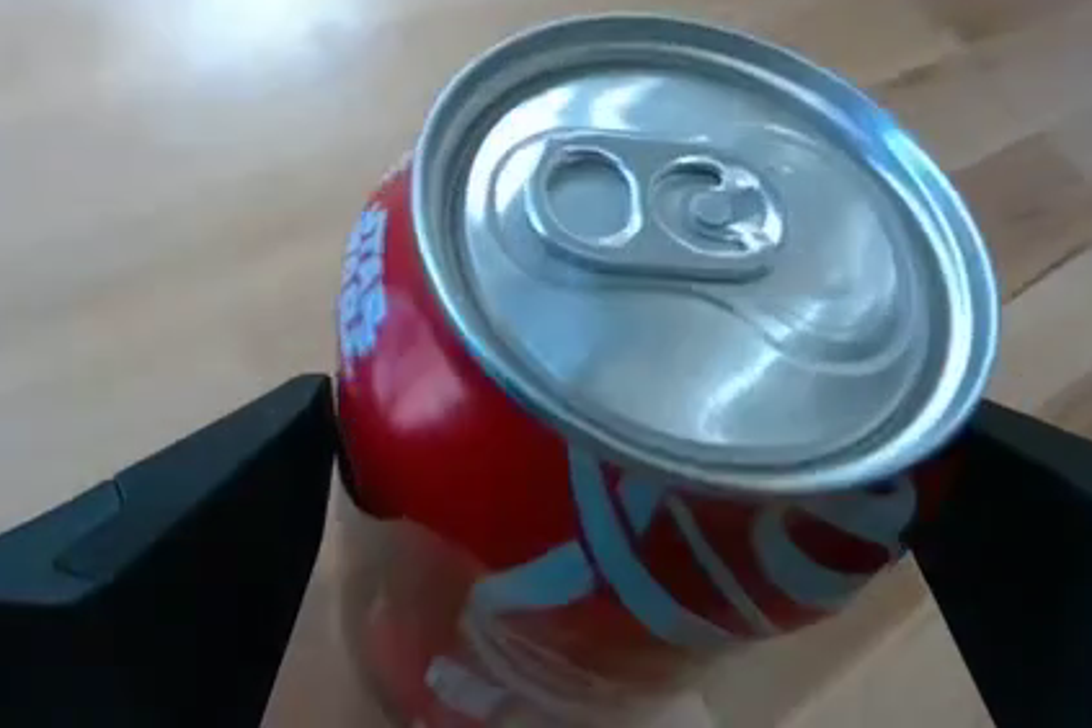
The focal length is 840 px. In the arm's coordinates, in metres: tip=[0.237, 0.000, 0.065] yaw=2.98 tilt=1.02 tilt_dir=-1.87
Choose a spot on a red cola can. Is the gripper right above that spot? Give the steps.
Red cola can: at (667, 305)
Spot straight below the gripper: (610, 416)
Error right in the image ≈ -0.004 m
Error up in the image ≈ -0.005 m, after correcting for the viewing angle (in raw pixels, the point is above the landing spot)
Image right, in the arm's axes = (cos(yaw), sin(yaw)) = (cos(2.98), sin(2.98)) = (-0.987, 0.161)
Image up, in the arm's axes = (-sin(yaw), cos(yaw)) = (-0.161, -0.987)
Move = error right * image right + error up * image up = -0.004 * (-0.987, 0.161) + (-0.005) * (-0.161, -0.987) = (0.005, 0.004) m
Goal = tip + move = (0.237, 0.000) + (0.005, 0.004) = (0.242, 0.004) m
Distance to move = sqrt(0.005^2 + 0.004^2) = 0.006 m
Lined up (within 0.02 m)? 0.006 < 0.02, so yes
